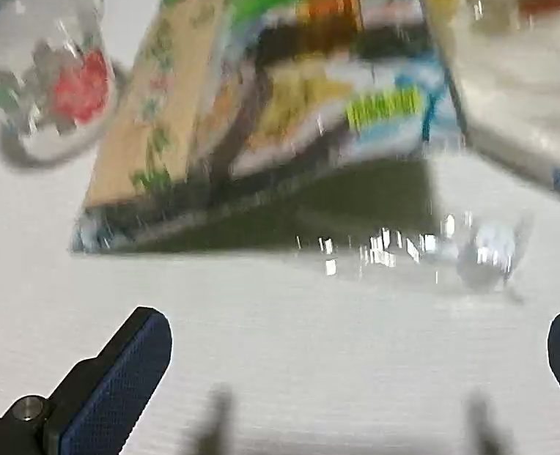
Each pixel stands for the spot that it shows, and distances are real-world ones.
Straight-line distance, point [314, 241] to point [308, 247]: 0.4 cm.
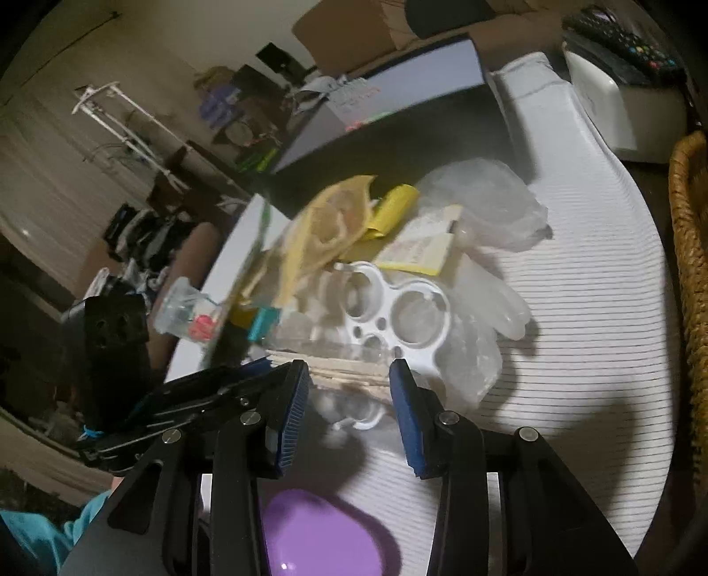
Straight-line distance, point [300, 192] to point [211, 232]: 94.0 cm.
